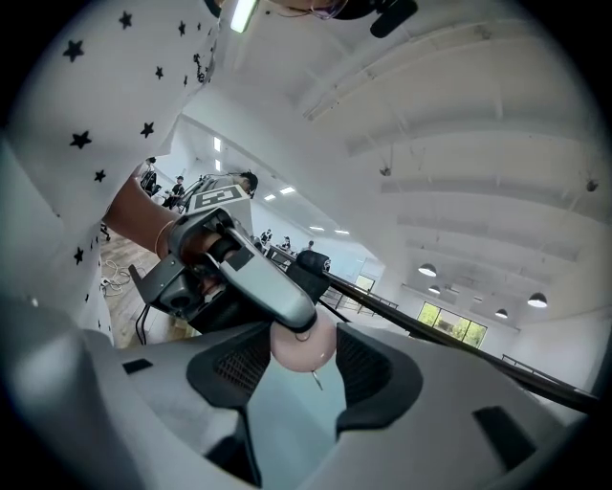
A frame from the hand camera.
1. Now find how far point (425, 171) is from point (338, 151). In meters, please. Digits only.
1.96
2. Point to a round pink tape measure. Not visible? Then just say "null".
(302, 344)
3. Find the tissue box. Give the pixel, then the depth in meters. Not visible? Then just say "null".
null
